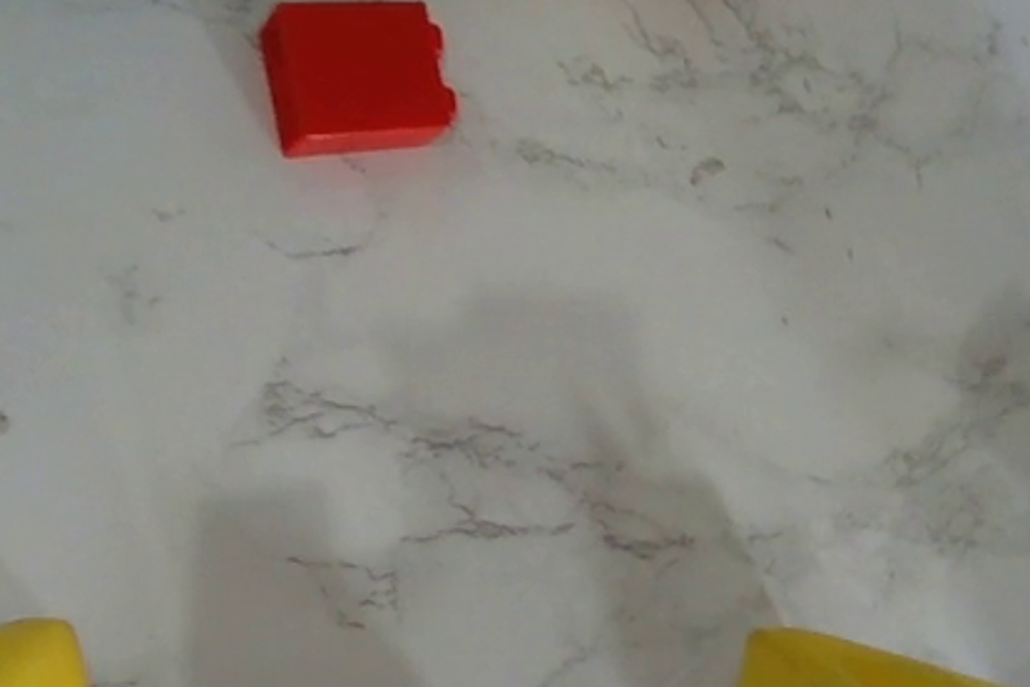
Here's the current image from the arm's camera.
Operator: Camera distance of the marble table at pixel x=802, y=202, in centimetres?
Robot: 29.7 centimetres
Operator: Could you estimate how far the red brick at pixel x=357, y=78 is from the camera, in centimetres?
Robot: 22.2 centimetres
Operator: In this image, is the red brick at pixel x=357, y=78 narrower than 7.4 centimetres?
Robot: yes
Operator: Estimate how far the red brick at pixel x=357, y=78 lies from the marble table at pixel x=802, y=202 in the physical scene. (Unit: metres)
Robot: 0.153 metres
